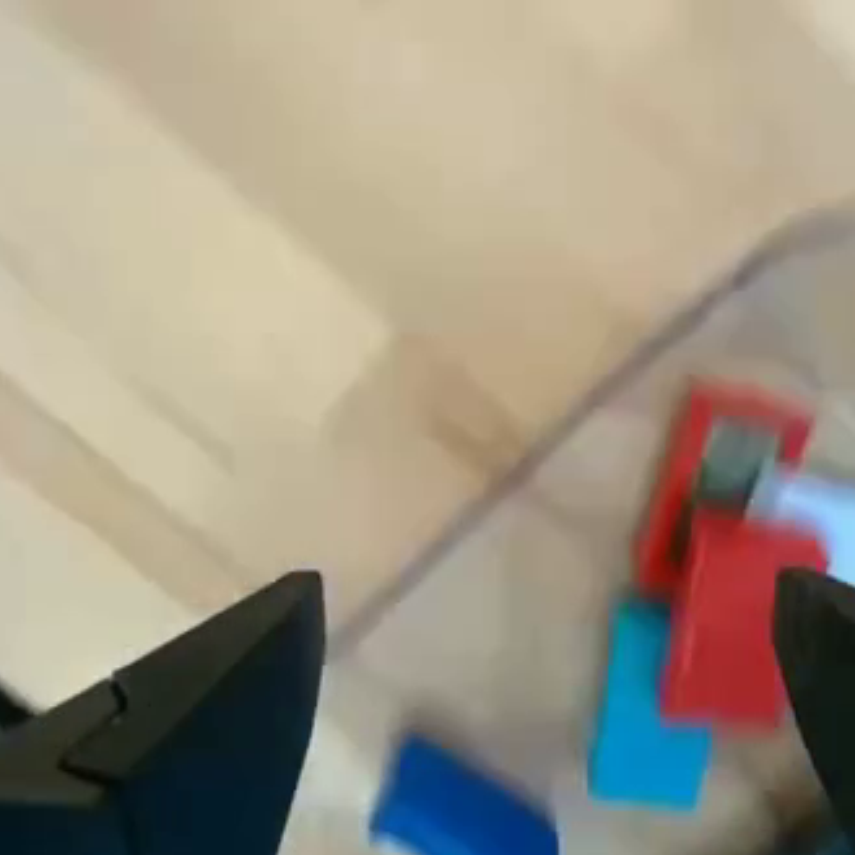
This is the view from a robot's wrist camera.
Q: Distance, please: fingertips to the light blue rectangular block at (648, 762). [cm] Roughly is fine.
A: About 18 centimeters straight-line.
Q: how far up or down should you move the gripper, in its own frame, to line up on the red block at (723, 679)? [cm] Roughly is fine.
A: It's 8 centimeters down.
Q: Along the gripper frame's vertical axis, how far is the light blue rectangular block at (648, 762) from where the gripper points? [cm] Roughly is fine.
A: It's 13 centimeters down in the gripper's frame.
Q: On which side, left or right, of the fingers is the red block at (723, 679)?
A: Right, I think.
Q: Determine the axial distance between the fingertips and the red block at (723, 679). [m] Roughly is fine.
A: Still 0.10 meters.
